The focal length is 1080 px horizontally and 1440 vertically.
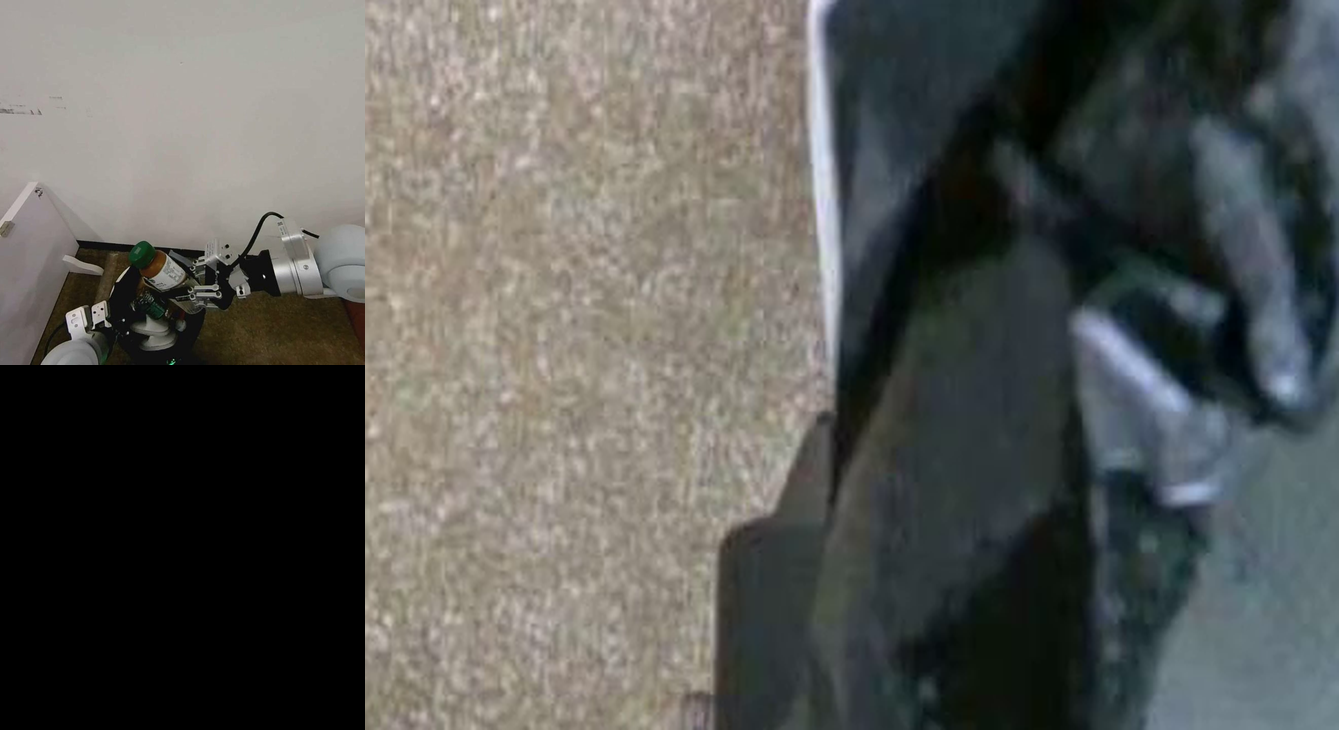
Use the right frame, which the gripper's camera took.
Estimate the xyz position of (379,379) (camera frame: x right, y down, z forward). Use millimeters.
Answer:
(-124, 3, 270)

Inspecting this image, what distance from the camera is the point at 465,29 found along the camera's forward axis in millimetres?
284

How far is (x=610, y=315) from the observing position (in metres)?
0.29

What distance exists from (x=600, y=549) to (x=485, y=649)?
0.120 feet

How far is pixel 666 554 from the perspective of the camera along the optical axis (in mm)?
296

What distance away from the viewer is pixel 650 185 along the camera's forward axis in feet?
0.98

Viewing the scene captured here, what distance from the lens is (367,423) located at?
0.27 m

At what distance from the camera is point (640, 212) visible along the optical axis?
29.9 centimetres

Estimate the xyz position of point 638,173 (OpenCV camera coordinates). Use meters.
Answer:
(-0.060, -0.039, 0.299)

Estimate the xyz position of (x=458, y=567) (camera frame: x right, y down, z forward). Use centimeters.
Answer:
(-10.5, 4.0, 27.5)

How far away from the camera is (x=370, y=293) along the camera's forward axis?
0.27 m

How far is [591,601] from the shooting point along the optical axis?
0.942 ft

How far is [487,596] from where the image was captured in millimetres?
277
